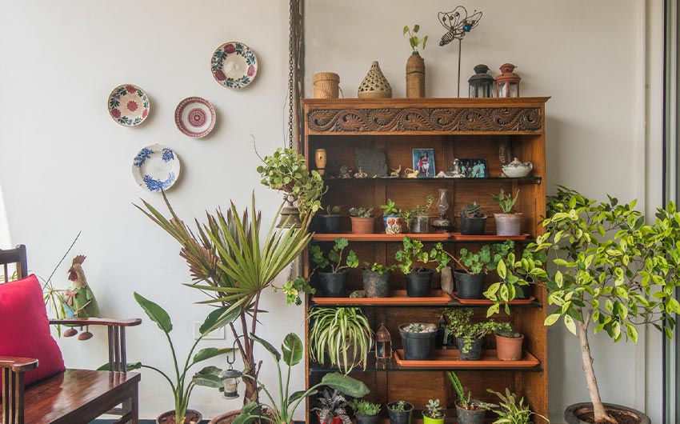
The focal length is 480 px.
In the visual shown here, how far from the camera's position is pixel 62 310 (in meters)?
2.79

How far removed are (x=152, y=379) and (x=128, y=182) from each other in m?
1.23

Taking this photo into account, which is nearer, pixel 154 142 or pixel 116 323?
pixel 116 323

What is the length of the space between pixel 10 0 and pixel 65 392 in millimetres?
2421

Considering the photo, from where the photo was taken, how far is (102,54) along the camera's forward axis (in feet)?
9.66

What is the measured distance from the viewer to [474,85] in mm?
2742

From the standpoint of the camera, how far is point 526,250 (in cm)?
255

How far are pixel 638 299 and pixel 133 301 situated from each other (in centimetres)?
279

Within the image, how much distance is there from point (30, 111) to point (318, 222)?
6.39 feet

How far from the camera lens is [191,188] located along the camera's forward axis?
2.93 meters

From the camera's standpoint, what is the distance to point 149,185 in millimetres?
2920

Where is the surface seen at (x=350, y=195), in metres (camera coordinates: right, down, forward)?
(0.06, -0.10, 2.90)

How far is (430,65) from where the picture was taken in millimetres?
2893

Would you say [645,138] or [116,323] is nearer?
[116,323]

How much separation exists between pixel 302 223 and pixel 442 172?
873mm

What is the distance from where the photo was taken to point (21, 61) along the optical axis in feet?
9.72

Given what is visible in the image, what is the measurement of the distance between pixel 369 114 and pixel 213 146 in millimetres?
1010

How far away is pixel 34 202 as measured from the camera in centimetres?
298

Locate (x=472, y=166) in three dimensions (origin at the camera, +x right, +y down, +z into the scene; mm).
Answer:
(791, -275, 2846)

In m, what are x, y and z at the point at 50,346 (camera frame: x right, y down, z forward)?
(-1.37, 0.64, 2.26)
